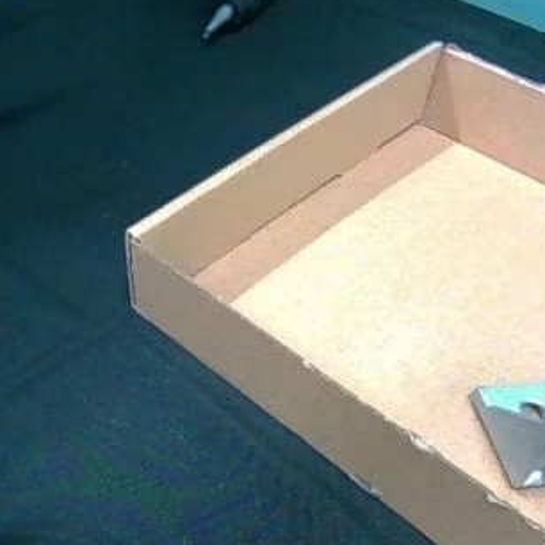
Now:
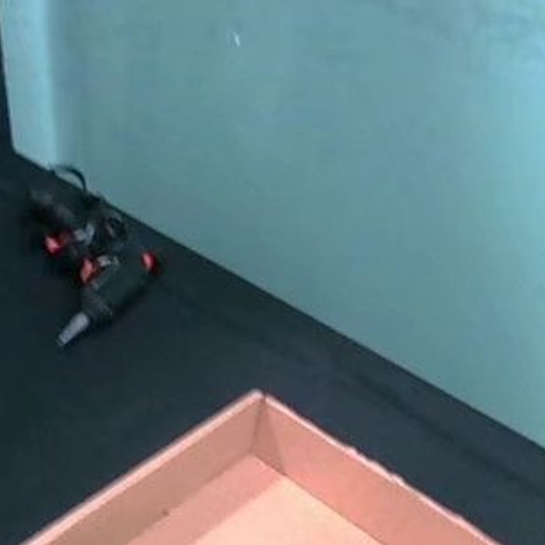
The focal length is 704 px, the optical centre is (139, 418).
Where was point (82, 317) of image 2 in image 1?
[227, 8]
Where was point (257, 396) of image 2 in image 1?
[436, 45]
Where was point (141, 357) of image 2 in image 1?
[290, 47]
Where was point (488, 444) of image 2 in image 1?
out of view
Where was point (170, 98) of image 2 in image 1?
out of view
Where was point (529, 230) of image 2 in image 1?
out of view
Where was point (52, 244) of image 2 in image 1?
out of view
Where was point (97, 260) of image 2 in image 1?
out of view
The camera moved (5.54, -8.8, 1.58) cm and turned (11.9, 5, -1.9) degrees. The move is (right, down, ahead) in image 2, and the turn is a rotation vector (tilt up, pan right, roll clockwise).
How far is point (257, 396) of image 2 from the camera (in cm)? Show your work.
Same point in image 1: (436, 45)
Lens distortion: small
Without the rotation = (436, 45) rotated by (-11.9, -5, 1.9) degrees = (355, 232)
Disparity in y = 232 - 396 = -164 px
Pixels from centre = 232 - 418 = -186 px
Depth = (focal length · move down - pixels from centre · move ahead) / disparity = (704 · (-8.8) - (-186) · 1.58) / (-164) = (-6195.2 - (-293.88)) / (-164) = -5901.32 / (-164) = 36.0 cm
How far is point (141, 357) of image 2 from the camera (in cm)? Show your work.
Same point in image 1: (290, 47)
Lens distortion: small
Without the rotation = (290, 47) rotated by (-11.9, -5, 1.9) degrees = (226, 225)
Disparity in y = 225 - 357 = -132 px
Pixels from centre = 225 - 418 = -193 px
Depth = (focal length · move down - pixels from centre · move ahead) / disparity = (704 · (-8.8) - (-193) · 1.58) / (-132) = (-6195.2 - (-304.94)) / (-132) = -5890.26 / (-132) = 44.6 cm
